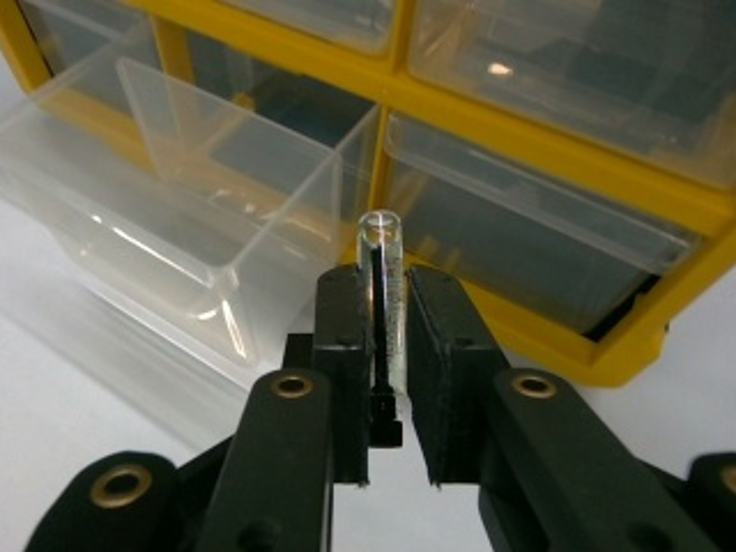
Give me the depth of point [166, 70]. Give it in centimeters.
24.1 cm
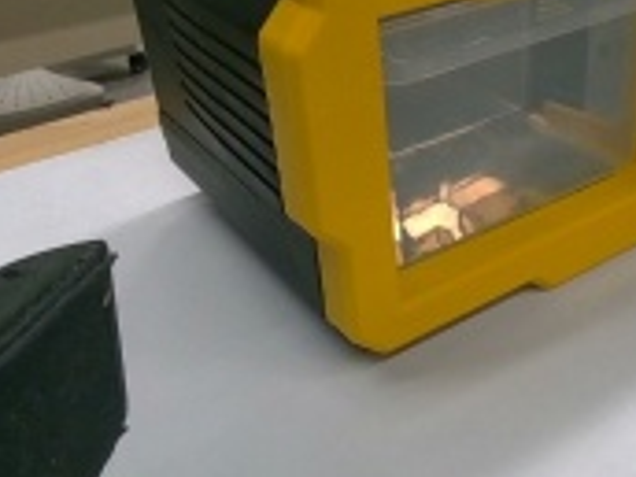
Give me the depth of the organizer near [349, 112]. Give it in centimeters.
20.0 cm
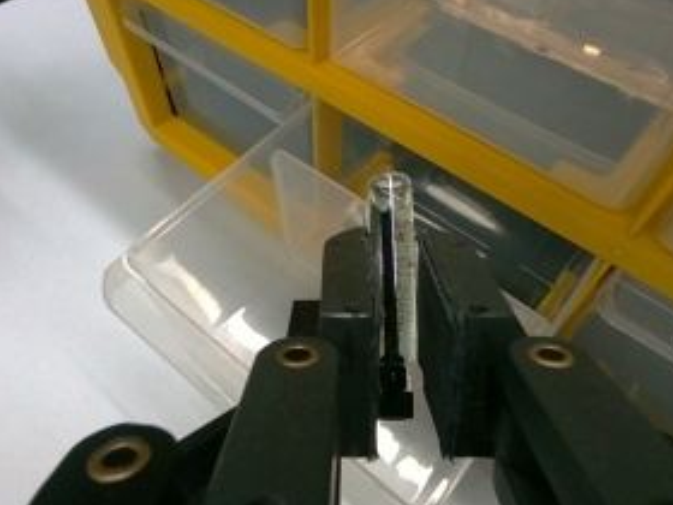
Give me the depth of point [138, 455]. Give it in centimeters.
5.9 cm
